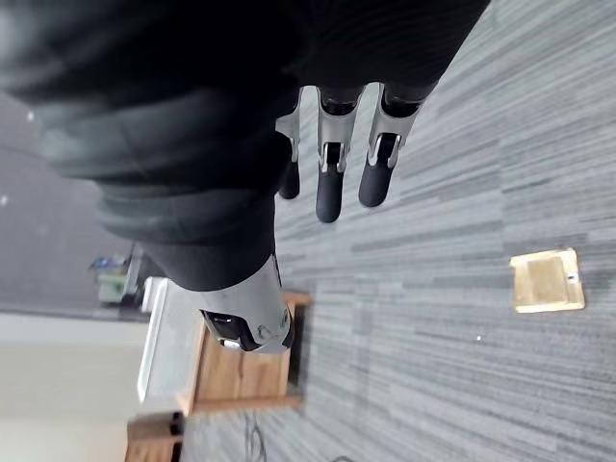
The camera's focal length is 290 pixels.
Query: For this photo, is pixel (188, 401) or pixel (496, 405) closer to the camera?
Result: Pixel (496, 405), I think.
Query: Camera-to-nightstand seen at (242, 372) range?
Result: The depth is 1026 mm.
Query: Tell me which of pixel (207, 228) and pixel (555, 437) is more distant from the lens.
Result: Pixel (555, 437) lies farther out.
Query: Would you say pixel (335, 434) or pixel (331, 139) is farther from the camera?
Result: I'd go with pixel (335, 434).
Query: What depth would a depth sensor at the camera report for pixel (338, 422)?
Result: Somewhere near 989 mm.
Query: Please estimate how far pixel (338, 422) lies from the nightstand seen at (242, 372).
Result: The distance is about 371 mm.
